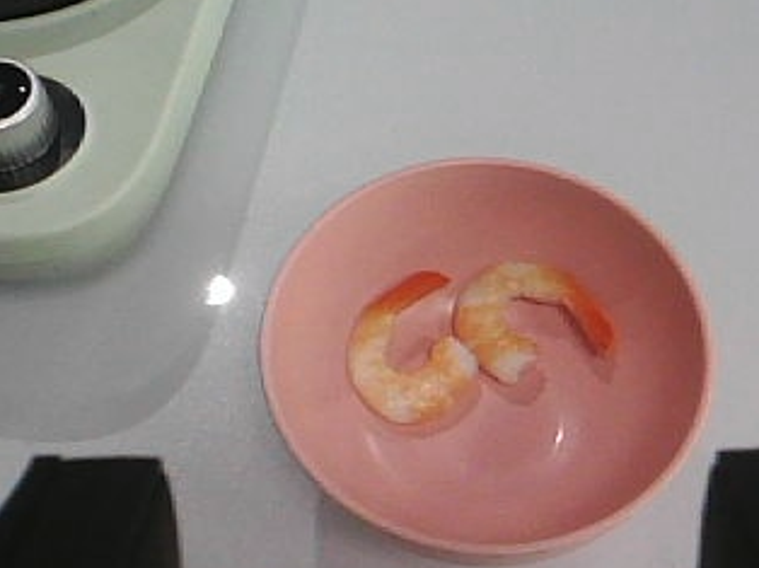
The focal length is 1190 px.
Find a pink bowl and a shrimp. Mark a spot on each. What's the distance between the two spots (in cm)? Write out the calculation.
Pink bowl: pixel (542, 460), depth ≈ 38.4 cm
Shrimp: pixel (407, 395), depth ≈ 39.0 cm
Offset across the image ≈ 4.8 cm
Depth offset = 39.0 − 38.4 = 0.6 cm
Straight-line distance = √(offset across the image² + depth offset²) = √(4.8² + 0.6²) = 4.8 cm
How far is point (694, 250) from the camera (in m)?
0.444
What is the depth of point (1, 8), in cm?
42.1
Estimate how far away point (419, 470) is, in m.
0.383
